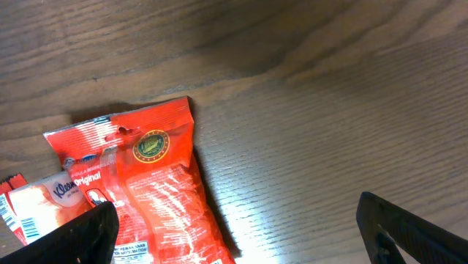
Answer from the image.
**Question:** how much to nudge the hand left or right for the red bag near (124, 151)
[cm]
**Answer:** Left by 8.3 cm.

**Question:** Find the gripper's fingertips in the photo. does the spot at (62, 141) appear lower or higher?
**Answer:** Higher.

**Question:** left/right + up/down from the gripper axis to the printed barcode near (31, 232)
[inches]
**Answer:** Left by 5.4 in / down by 2.3 in.

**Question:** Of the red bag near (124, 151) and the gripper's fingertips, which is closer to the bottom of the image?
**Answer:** The gripper's fingertips.

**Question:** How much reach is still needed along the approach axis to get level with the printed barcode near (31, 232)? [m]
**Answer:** 0.045 m.

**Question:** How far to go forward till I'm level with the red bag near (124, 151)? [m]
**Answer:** 0.086 m.

